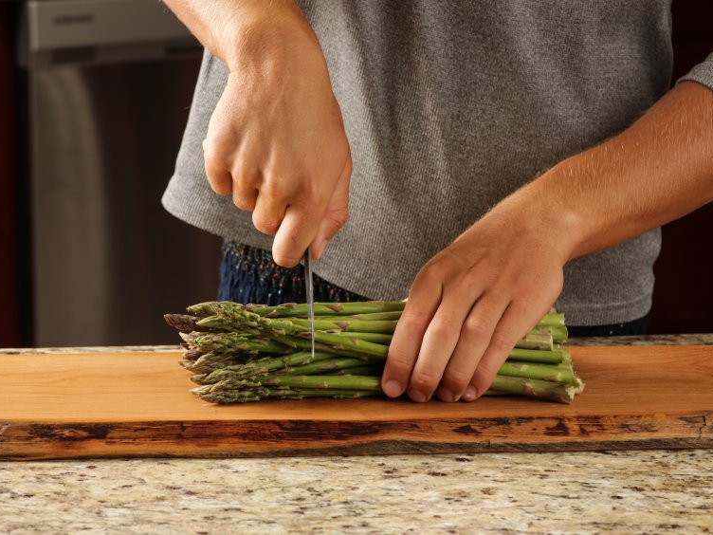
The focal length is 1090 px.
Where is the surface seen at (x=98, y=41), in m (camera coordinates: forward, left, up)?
(2.86, 0.67, 0.59)

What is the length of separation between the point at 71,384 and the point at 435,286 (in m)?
0.43

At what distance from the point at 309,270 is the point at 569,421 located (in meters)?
0.33

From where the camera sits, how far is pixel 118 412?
115 cm

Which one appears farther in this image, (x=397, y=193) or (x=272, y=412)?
(x=397, y=193)

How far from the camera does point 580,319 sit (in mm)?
1621

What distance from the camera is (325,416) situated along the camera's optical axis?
1152mm

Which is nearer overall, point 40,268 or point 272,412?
point 272,412

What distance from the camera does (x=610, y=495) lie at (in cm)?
100

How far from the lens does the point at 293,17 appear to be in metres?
1.20

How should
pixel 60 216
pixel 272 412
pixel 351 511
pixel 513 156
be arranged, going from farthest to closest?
pixel 60 216
pixel 513 156
pixel 272 412
pixel 351 511

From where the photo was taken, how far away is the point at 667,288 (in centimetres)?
343

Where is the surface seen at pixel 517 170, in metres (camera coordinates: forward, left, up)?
(1.56, -0.23, 0.14)

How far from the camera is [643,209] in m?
1.42

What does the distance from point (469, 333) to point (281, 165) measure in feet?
0.95

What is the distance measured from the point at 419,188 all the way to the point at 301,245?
1.47ft

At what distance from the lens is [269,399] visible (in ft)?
4.00

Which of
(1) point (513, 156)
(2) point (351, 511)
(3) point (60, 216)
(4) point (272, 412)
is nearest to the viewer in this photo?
(2) point (351, 511)

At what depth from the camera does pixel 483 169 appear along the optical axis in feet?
5.12

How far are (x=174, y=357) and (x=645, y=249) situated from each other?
2.47 feet

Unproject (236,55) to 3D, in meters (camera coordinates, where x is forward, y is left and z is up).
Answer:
(1.18, 0.13, 0.23)

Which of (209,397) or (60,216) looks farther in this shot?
(60,216)

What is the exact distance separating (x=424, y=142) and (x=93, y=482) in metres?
0.74
